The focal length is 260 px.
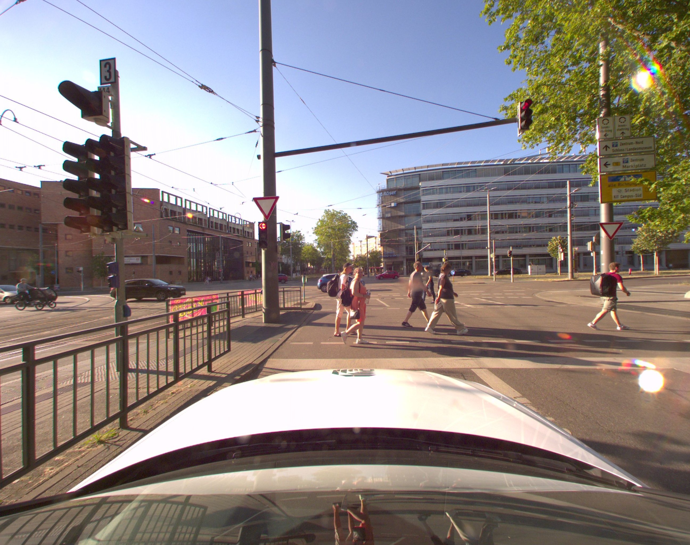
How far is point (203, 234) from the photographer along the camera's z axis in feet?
227

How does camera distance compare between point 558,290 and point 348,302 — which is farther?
point 558,290

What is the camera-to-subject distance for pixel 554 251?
41.2 m

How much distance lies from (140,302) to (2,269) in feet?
214

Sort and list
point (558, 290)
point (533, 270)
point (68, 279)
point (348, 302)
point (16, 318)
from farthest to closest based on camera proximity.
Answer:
point (68, 279)
point (533, 270)
point (558, 290)
point (16, 318)
point (348, 302)

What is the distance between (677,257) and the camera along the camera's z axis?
63434 millimetres

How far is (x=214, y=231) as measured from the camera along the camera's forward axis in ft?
234

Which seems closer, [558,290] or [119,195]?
[119,195]

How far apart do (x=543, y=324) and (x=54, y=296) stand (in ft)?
79.8

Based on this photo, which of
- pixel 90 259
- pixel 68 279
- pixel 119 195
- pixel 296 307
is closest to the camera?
pixel 119 195

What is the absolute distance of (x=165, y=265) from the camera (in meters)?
55.3

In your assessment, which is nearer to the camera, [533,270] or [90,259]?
[533,270]

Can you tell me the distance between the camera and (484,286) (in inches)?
848

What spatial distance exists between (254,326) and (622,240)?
81.3m

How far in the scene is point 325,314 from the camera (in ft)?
31.8

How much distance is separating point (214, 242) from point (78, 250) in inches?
979

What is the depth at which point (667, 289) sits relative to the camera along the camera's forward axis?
14.8 m

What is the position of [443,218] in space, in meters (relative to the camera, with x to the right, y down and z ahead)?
(21.73, -11.91, 59.75)

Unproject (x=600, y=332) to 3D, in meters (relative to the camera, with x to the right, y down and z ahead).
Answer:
(6.05, 1.46, 6.24)

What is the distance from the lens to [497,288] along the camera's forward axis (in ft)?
64.6

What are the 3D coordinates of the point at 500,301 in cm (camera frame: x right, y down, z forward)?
(722, 146, 1235)

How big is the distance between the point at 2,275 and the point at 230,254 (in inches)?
1642

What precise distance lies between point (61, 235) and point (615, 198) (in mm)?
79571
